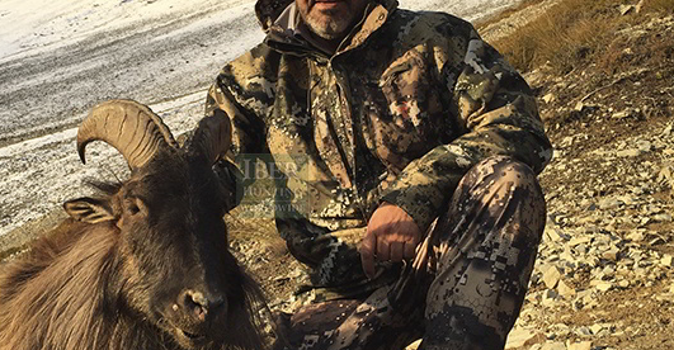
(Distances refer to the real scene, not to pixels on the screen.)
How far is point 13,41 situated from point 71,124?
20.7 m

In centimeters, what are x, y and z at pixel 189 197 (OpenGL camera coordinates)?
(-55, -8, -265)

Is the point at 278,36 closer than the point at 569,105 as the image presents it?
Yes

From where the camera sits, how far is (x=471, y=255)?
10.00 feet

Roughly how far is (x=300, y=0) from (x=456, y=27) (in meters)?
0.81

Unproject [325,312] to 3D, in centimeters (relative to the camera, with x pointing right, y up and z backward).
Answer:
(-6, -71, -371)

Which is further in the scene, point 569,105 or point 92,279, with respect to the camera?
point 569,105

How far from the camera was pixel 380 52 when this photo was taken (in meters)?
3.72

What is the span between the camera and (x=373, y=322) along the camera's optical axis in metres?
3.54

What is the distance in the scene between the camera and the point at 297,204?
3.88 metres

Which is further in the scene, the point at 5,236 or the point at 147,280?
the point at 5,236

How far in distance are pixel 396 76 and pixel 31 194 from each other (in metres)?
13.5

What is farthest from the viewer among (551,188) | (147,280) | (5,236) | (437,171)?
(5,236)

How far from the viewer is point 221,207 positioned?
276 cm

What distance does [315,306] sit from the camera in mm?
3814

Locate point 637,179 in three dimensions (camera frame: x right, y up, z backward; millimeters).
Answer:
(2983, -47, -7444)

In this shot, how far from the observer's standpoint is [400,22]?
374 cm

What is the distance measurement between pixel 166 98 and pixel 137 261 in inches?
898

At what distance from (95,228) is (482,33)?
19.9 meters

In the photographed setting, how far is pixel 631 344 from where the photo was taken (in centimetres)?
452

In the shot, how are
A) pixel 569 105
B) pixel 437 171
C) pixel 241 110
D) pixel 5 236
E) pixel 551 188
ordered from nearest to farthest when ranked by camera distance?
pixel 437 171 → pixel 241 110 → pixel 551 188 → pixel 569 105 → pixel 5 236

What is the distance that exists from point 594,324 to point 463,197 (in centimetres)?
232

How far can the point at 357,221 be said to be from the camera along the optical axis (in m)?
3.75
